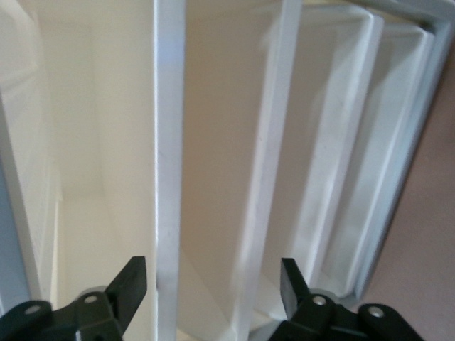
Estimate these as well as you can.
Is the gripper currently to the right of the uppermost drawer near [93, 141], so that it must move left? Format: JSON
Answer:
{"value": true}
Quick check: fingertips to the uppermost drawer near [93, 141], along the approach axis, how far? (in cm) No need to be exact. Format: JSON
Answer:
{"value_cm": 25}
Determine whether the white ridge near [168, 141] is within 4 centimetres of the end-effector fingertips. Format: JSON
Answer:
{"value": false}
